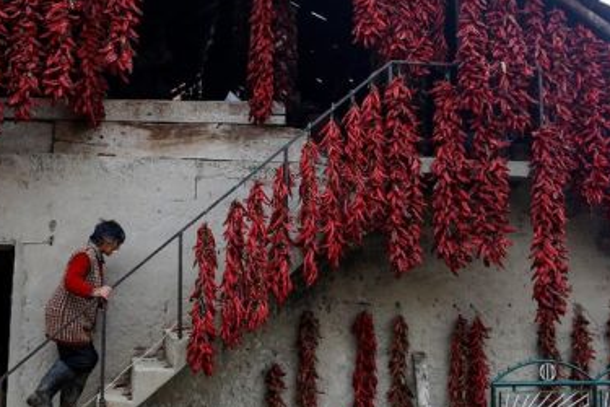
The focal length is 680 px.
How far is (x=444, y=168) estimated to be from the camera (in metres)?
6.78

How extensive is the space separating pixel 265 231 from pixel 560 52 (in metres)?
3.56

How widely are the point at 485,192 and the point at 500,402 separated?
1952 mm

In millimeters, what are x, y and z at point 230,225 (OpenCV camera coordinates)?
(-678, 200, 6084)

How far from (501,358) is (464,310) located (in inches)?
26.0

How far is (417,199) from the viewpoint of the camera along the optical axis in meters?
6.67

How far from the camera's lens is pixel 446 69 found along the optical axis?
7100 mm

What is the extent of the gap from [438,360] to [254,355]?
76.7 inches

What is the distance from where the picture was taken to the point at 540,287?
692 cm

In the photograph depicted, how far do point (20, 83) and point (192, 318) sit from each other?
2.66 meters

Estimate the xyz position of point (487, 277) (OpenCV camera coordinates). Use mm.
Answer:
(1915, 802, 7599)

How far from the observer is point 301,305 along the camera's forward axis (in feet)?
23.3

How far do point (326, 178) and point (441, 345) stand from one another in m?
2.37

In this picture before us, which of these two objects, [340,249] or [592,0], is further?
[592,0]

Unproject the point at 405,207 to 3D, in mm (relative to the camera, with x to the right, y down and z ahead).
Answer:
(922, 46, 6583)

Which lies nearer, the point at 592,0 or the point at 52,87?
the point at 52,87

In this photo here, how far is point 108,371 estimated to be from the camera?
653cm

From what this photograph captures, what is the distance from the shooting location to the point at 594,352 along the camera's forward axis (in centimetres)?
771

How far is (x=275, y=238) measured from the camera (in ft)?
20.1

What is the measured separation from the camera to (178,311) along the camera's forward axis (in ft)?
20.5
